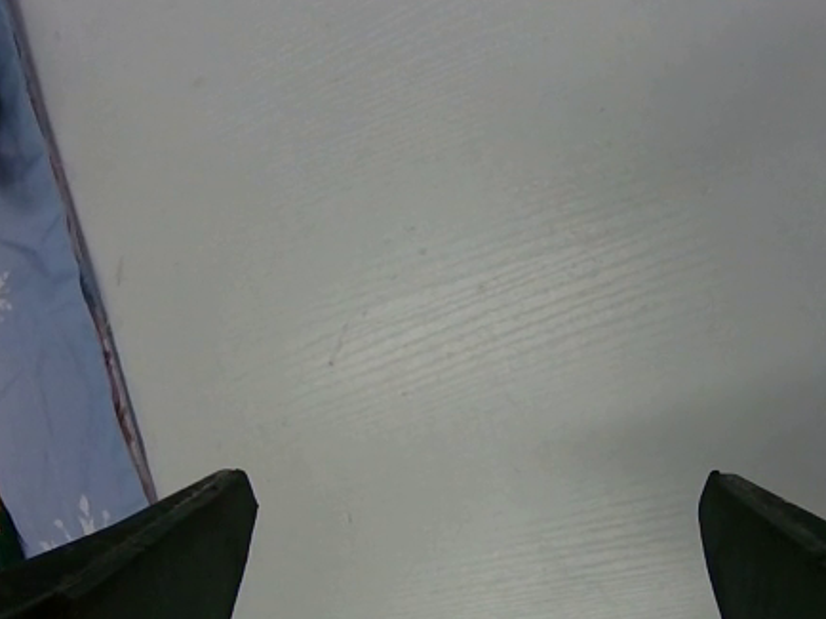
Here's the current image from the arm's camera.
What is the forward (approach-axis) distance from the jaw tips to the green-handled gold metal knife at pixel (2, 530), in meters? 0.107 meters.
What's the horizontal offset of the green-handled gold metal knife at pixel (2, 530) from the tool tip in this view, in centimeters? Left 24.0 centimeters.
